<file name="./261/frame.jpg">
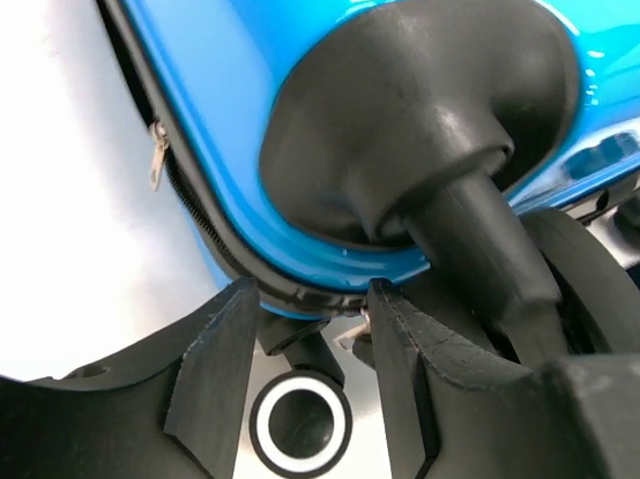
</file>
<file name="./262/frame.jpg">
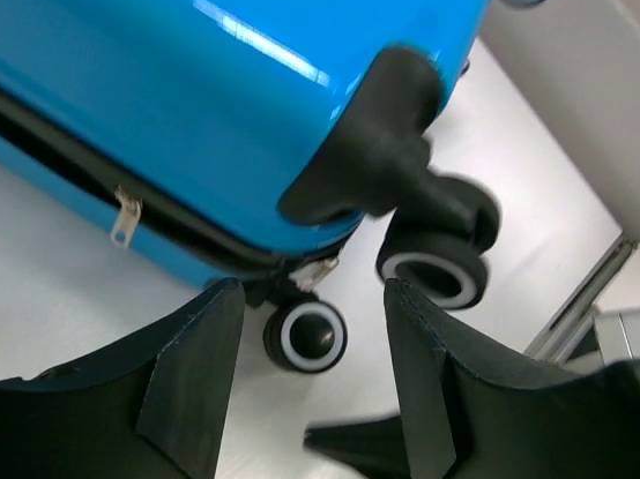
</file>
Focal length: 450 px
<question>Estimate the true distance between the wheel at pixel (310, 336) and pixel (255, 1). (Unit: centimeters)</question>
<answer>distance from the wheel at pixel (310, 336) to pixel (255, 1) is roughly 21.7 centimetres</answer>
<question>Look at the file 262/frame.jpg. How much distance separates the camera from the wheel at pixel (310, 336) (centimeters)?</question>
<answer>The photo places the wheel at pixel (310, 336) at a depth of 31.8 centimetres.</answer>
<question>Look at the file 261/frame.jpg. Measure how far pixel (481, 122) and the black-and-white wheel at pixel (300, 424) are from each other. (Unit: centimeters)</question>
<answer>The segment joining pixel (481, 122) and the black-and-white wheel at pixel (300, 424) has a length of 20.2 centimetres.</answer>
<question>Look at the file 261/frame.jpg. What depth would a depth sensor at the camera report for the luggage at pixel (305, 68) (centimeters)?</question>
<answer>From where the picture was taken, the luggage at pixel (305, 68) is about 13.7 centimetres away.</answer>
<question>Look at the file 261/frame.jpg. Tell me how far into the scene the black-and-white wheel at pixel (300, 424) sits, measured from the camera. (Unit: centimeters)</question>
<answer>Along the camera's viewing axis, the black-and-white wheel at pixel (300, 424) is 26.1 centimetres out.</answer>
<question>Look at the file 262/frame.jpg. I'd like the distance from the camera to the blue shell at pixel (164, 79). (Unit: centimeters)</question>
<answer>Seen from the camera, the blue shell at pixel (164, 79) lies at a depth of 17.4 centimetres.</answer>
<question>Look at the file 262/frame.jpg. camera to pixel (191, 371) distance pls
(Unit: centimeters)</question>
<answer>The z-distance from the camera to pixel (191, 371) is 9.5 centimetres.</answer>
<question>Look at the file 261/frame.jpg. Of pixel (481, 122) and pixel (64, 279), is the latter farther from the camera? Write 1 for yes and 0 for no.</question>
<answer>1</answer>
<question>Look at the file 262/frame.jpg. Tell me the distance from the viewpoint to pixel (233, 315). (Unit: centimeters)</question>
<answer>Pixel (233, 315) sits 13.6 centimetres from the camera.</answer>
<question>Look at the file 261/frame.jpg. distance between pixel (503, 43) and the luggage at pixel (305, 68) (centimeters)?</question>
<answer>A straight line from pixel (503, 43) to the luggage at pixel (305, 68) would be 5.9 centimetres long.</answer>
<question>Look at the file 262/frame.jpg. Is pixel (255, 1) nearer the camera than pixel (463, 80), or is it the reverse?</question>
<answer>Looking at pixel (255, 1) and pixel (463, 80), the camera sits closer to pixel (255, 1).</answer>
